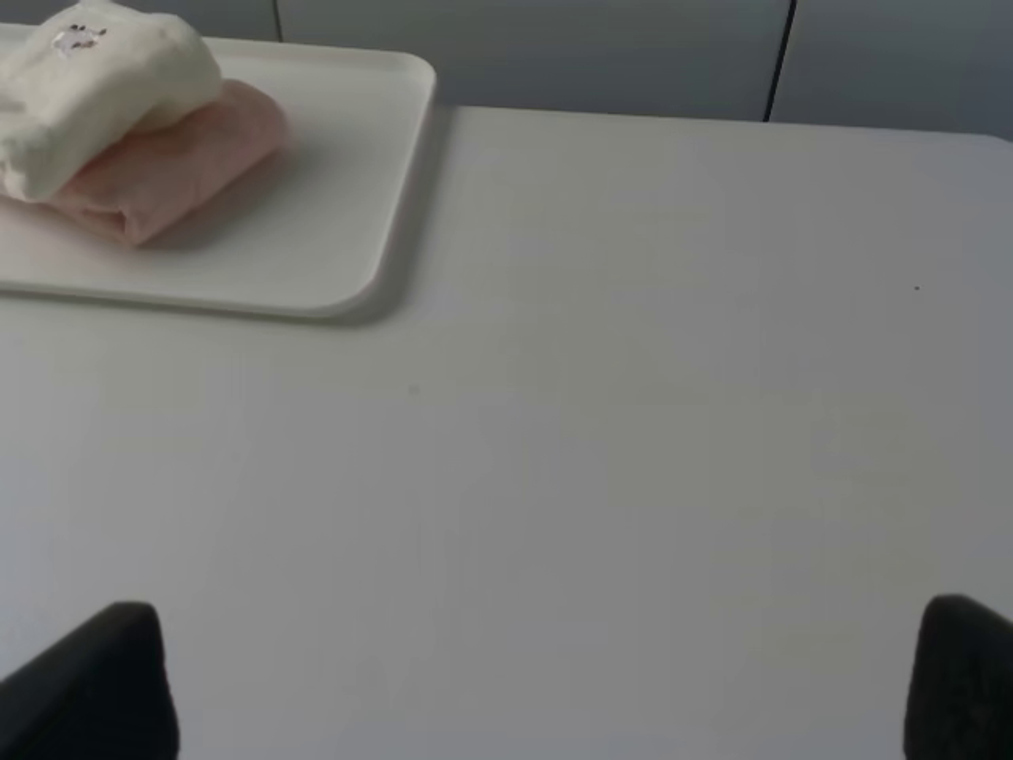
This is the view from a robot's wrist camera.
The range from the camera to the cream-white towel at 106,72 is 49.2 cm.
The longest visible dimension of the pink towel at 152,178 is 13.3 cm.
